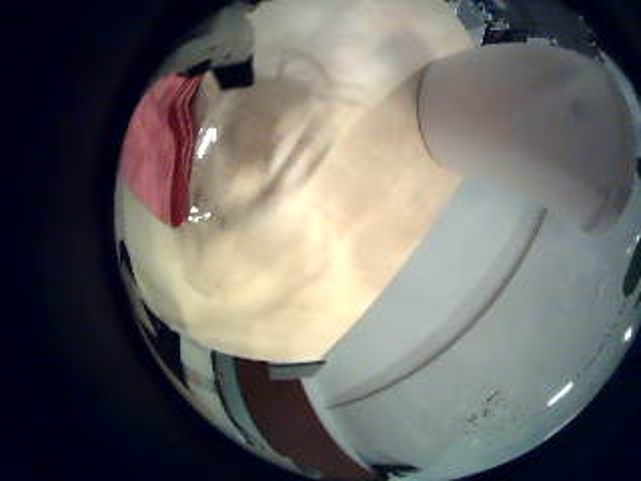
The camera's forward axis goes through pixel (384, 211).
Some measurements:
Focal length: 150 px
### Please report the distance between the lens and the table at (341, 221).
about 161mm

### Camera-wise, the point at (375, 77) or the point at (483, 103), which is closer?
the point at (483, 103)

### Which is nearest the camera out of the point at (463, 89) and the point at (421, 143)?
the point at (463, 89)

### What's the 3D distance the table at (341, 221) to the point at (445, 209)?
about 650mm

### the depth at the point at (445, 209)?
about 709mm

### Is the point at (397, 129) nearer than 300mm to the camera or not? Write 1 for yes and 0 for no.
1

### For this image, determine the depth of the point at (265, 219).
about 116mm

